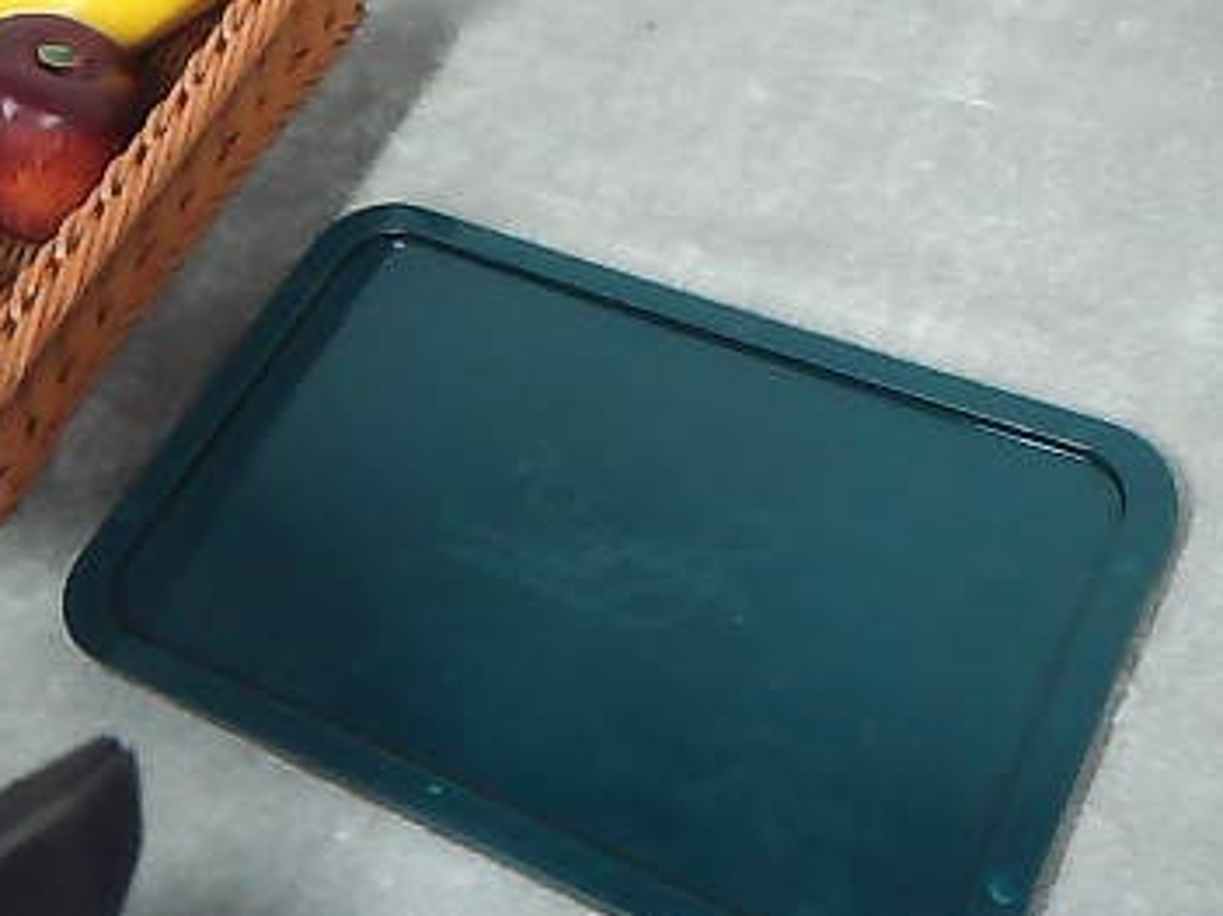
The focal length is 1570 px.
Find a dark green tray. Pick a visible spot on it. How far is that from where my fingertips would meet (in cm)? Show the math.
Where the fingertips would meet: pixel (726, 783), depth ≈ 12.3 cm
Dark green tray: pixel (618, 604), depth ≈ 40.4 cm
Ahead = object depth - fingertip depth = 40.4 - 12.3 = 28.1 cm
Right of the fingertips ≈ -2.6 cm
Down from the fingertips ≈ 2.2 cm
Total distance = √(ahead² + right² + down²) = √(28.1² + (-2.6)² + 2.2²) = 28.3 cm
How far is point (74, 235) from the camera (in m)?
0.424
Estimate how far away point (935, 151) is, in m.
0.474
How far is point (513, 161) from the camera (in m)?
0.500
